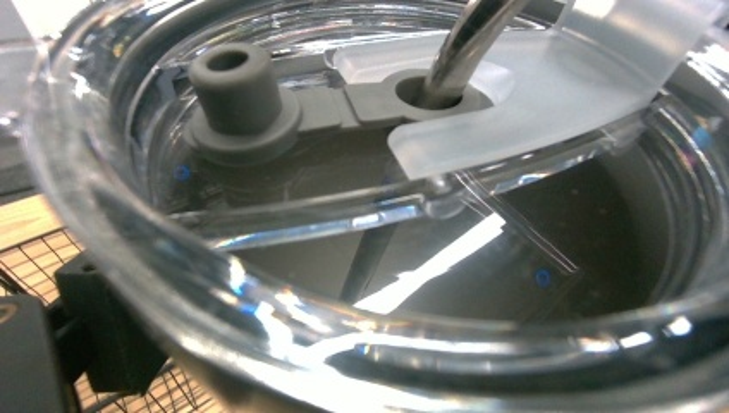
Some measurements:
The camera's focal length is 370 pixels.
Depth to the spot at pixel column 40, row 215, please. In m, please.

0.370

